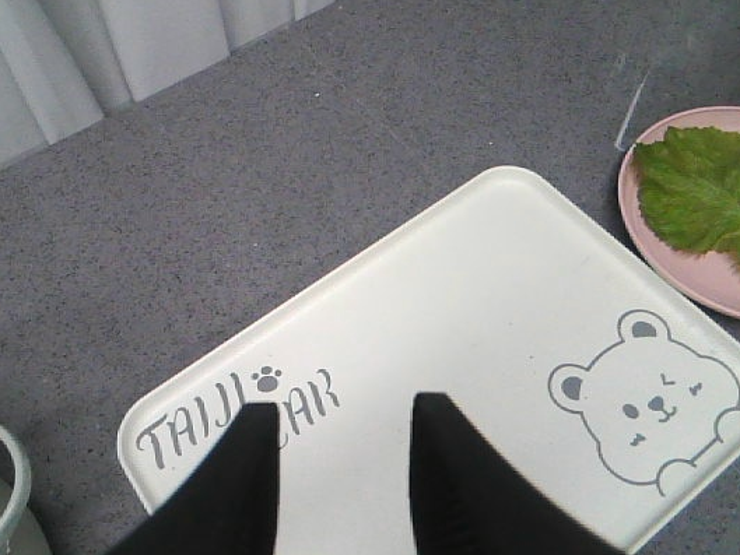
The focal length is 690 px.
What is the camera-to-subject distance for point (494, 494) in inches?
3.39

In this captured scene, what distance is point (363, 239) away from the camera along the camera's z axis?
1.756ft

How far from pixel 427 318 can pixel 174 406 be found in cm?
18.4

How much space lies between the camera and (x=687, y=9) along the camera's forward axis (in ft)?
2.193

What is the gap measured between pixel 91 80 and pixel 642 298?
47.2 centimetres

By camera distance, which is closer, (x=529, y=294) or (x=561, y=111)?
(x=529, y=294)

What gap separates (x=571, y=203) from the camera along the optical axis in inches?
21.73

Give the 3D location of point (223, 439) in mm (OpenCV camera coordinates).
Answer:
(-21, 23, 99)

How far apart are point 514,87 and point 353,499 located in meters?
0.382

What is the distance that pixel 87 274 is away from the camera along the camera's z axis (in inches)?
20.58

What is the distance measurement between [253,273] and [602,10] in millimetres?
421

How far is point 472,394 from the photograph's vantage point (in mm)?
467

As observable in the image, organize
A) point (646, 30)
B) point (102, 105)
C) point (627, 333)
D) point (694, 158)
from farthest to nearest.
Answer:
point (646, 30), point (102, 105), point (694, 158), point (627, 333)

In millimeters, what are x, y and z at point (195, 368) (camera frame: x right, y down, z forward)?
(-121, 63, 475)

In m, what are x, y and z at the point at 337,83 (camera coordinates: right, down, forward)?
(-0.029, -0.175, 0.623)

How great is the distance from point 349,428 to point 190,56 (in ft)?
1.207

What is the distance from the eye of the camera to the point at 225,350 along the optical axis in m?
0.482

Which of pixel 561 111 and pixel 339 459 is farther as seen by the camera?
pixel 561 111

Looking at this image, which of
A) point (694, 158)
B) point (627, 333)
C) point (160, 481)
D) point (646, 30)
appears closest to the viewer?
point (160, 481)

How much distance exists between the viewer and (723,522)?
426mm

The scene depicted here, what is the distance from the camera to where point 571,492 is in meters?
0.435

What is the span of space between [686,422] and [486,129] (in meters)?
0.277

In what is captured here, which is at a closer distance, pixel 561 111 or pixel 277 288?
pixel 277 288
